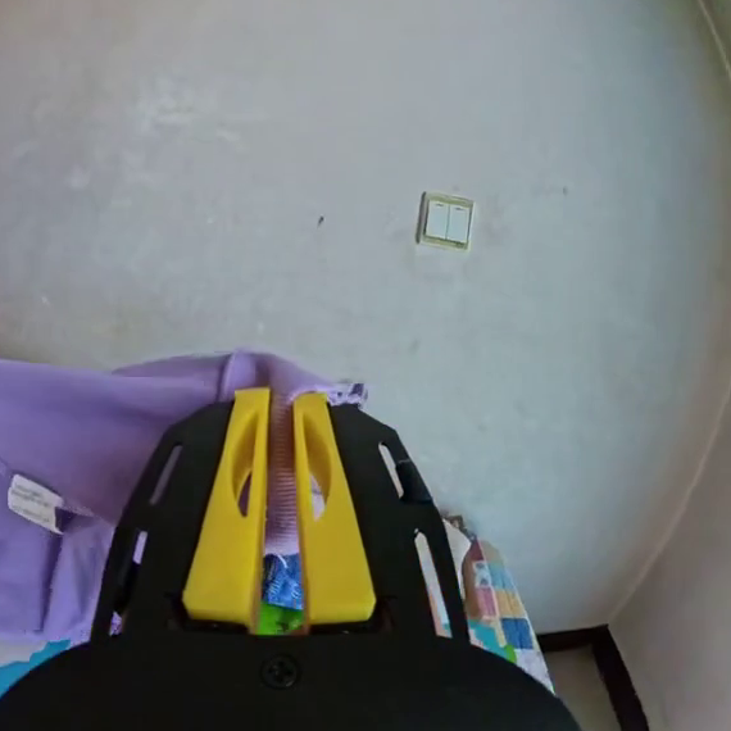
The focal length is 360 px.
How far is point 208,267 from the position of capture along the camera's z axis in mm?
776

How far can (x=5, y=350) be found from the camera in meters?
0.79

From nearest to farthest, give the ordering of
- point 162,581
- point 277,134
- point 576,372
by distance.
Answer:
point 162,581 < point 277,134 < point 576,372

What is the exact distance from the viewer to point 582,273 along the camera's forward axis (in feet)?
2.69

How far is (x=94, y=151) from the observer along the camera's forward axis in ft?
2.20

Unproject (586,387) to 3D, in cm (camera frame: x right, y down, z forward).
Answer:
(59.9, 4.9, 89.8)

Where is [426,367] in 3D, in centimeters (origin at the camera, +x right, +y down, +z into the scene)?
(14.4, 0.4, 86.0)

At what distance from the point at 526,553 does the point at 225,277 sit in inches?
47.68

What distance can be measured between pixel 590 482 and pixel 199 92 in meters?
1.49

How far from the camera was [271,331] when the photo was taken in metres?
0.82

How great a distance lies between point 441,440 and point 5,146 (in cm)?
156.2

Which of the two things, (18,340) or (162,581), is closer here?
(162,581)

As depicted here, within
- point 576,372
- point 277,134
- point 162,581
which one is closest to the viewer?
point 162,581

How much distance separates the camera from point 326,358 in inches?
33.32

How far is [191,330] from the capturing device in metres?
0.81

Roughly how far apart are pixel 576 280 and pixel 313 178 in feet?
2.17

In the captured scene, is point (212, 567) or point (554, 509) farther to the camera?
point (554, 509)

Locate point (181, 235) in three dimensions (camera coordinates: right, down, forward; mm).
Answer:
(-420, -318, 751)

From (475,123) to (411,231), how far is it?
30.7cm

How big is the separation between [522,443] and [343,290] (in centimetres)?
61.1

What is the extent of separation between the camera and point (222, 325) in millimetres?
815

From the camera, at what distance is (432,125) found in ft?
2.37

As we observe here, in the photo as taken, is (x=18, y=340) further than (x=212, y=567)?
Yes
